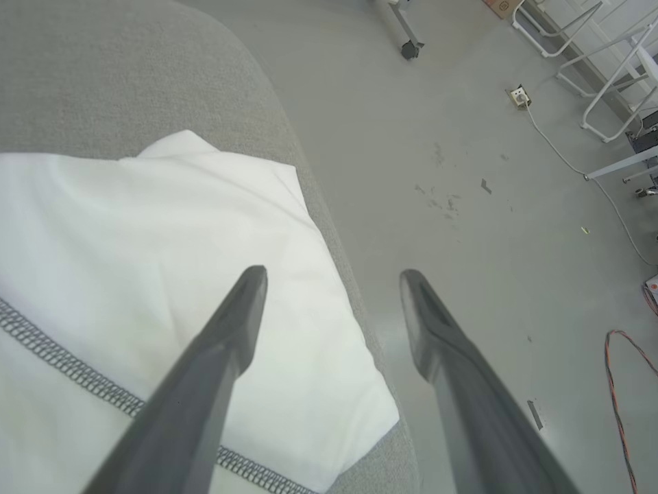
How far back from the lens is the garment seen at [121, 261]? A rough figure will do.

approximately 16 centimetres

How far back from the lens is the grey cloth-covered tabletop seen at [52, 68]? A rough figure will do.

approximately 20 centimetres

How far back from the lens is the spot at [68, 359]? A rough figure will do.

approximately 14 centimetres

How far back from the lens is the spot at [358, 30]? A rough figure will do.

approximately 117 centimetres

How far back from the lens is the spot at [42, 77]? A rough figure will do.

approximately 19 centimetres

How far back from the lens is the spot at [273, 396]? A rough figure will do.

approximately 17 centimetres

